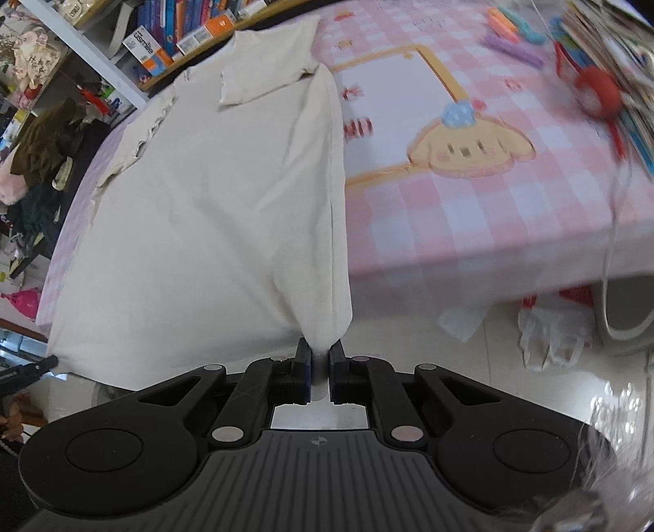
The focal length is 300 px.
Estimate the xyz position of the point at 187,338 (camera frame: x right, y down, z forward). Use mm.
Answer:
(-94, 46, 202)

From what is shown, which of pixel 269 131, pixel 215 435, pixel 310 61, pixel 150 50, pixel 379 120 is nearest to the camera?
pixel 215 435

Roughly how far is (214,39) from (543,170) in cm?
69.6

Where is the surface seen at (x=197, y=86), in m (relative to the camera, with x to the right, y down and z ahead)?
(-0.234, -0.363, 0.476)

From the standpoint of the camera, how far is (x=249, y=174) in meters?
0.252

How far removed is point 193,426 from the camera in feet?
0.205

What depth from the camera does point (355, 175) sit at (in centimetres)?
23.8

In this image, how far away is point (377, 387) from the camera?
7.7 cm

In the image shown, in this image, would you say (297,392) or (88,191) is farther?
(88,191)

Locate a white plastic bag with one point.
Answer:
(551,335)

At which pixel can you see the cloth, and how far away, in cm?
(469,143), 20.7 cm

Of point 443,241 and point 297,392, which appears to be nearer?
point 297,392

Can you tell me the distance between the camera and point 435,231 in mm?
195

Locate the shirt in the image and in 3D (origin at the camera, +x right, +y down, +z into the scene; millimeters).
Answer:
[213,204], at (-92, -61, 251)

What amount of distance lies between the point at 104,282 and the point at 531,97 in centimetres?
49.6

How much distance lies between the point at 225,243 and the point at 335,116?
151 millimetres

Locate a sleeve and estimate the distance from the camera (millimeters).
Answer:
(266, 73), 355 millimeters

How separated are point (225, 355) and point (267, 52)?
440 millimetres

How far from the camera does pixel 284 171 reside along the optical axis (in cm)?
23.1

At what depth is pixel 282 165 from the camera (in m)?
0.237

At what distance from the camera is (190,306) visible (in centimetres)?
21.1
